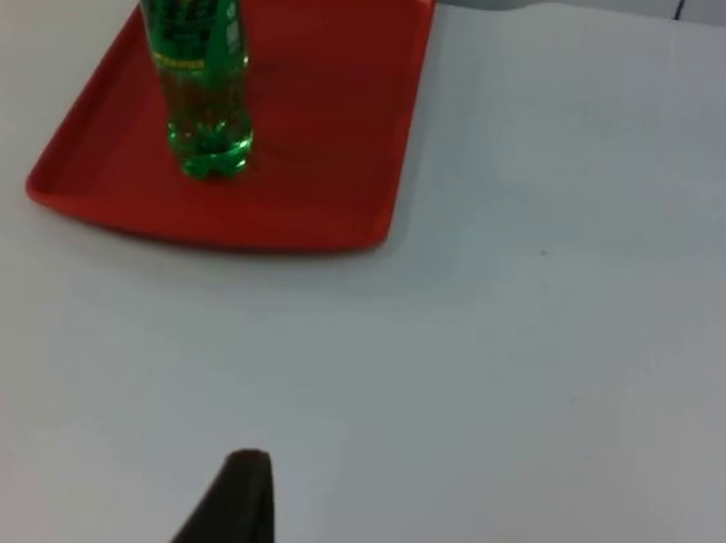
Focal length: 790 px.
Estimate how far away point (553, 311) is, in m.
0.490
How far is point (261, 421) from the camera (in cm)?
44.3
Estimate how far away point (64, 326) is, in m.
0.491
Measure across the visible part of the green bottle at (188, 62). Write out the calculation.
Real span: about 5.8 cm
Opposite edges: (157, 65), (246, 57)
Span in the image = sqrt((246 - 157)^2 + (65 - 57)^2) = 89 px
